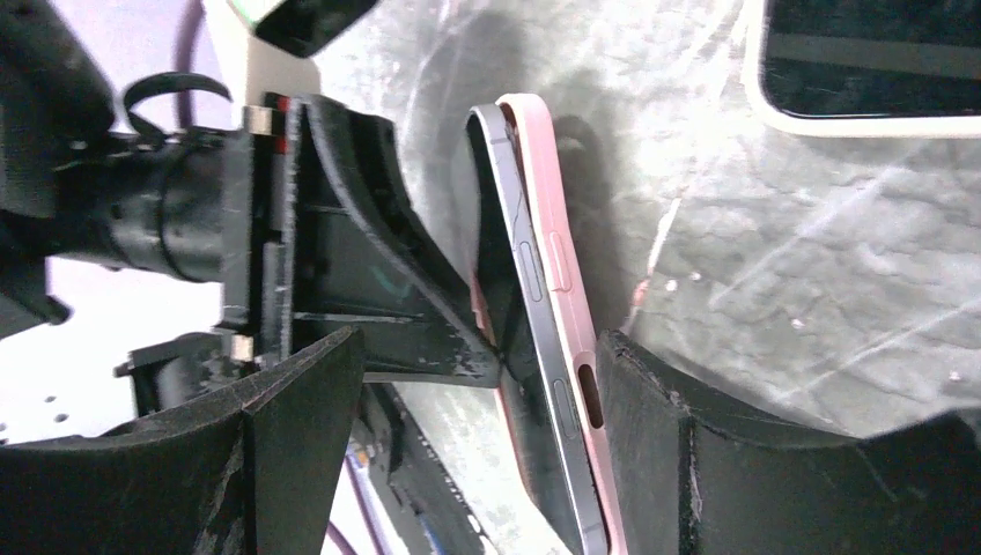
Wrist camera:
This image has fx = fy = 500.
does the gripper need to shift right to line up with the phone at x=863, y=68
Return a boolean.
True

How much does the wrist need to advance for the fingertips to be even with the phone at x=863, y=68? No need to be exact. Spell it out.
Five millimetres

